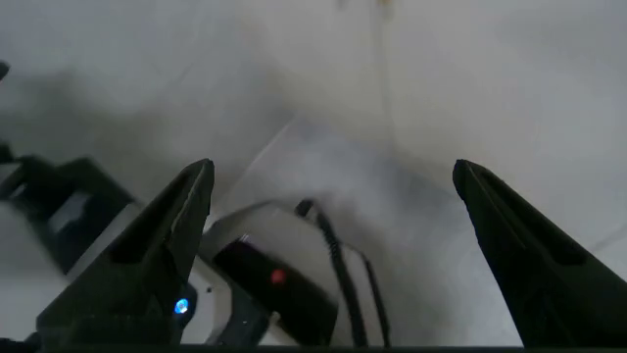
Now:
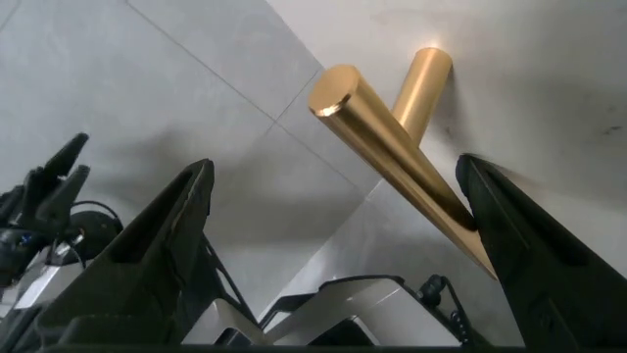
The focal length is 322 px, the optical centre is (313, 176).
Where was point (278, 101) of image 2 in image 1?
[176, 63]
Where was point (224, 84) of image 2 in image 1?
[128, 38]
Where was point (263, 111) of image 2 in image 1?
[161, 69]
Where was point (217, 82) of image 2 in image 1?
[122, 35]
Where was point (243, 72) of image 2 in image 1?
[147, 30]
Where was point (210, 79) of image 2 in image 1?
[114, 31]
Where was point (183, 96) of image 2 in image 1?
[86, 41]
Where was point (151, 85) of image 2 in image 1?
[52, 24]
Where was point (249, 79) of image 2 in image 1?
[151, 38]
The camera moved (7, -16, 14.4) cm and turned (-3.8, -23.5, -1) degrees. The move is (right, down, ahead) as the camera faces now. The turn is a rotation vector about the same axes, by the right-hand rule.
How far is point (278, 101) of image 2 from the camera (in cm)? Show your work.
In image 1: (176, 63)
Lens distortion: small
Corrected for the turn = (176, 63) rotated by (3.8, 23.5, 1) degrees = (316, 47)
Shift in y = 47 - 101 = -54 px
Pixels from centre = 47 - 176 = -129 px
Depth = (focal length * move down - pixels from centre * move ahead) / shift = (322 * (-16) - (-129) * 14.4) / (-54) = (-5152 - (-1857.6)) / (-54) = -3294.4 / (-54) = 61.0 cm
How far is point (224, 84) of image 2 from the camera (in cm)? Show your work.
In image 1: (128, 38)
Lens distortion: small
Corrected for the turn = (128, 38) rotated by (3.8, 23.5, 1) degrees = (277, 30)
Shift in y = 30 - 84 = -54 px
Pixels from centre = 30 - 176 = -146 px
Depth = (focal length * move down - pixels from centre * move ahead) / shift = (322 * (-16) - (-146) * 14.4) / (-54) = (-5152 - (-2102.4)) / (-54) = -3049.6 / (-54) = 56.5 cm
